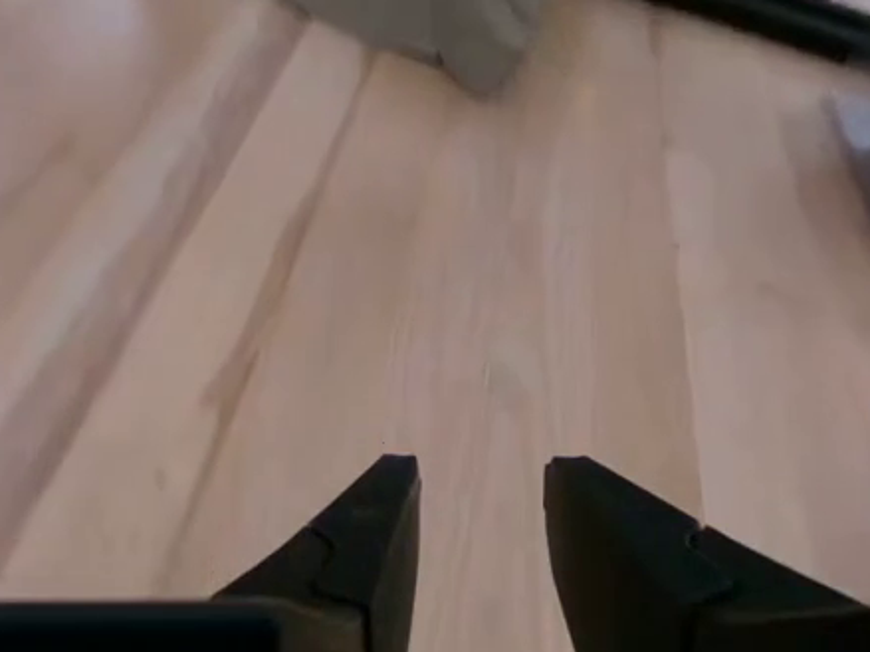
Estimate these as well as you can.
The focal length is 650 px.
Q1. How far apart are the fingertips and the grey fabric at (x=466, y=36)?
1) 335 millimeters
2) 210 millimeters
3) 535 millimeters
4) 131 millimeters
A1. 1

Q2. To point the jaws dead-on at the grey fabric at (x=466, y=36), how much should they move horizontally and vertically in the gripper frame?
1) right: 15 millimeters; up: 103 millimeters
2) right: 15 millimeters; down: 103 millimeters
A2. 1

